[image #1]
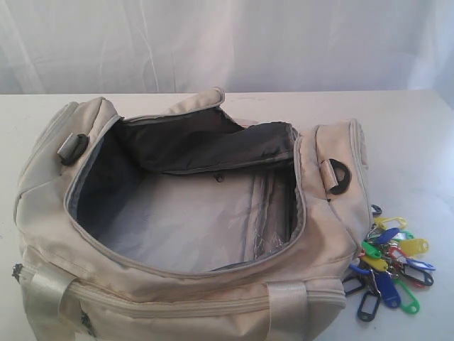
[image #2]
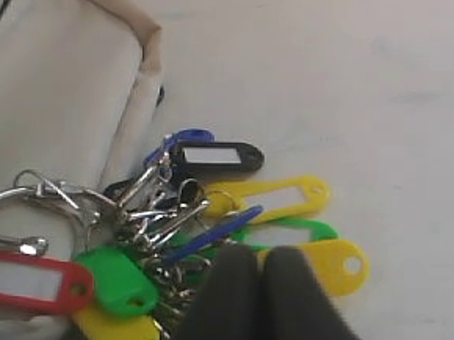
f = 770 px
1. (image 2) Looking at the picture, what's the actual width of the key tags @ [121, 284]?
0.020 meters
